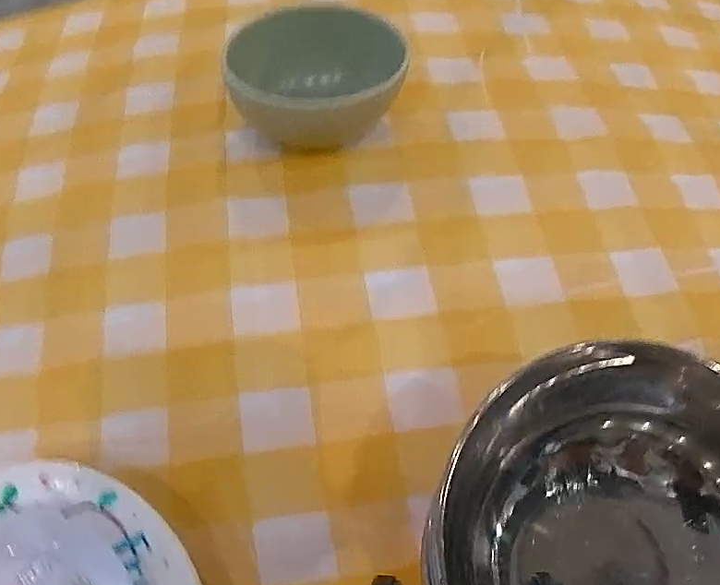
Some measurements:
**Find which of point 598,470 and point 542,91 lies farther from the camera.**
point 542,91

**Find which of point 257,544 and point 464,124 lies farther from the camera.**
point 464,124

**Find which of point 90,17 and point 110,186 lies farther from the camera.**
point 90,17

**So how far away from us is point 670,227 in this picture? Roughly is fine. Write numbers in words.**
thirty-five centimetres

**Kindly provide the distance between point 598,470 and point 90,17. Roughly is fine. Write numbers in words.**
forty-six centimetres

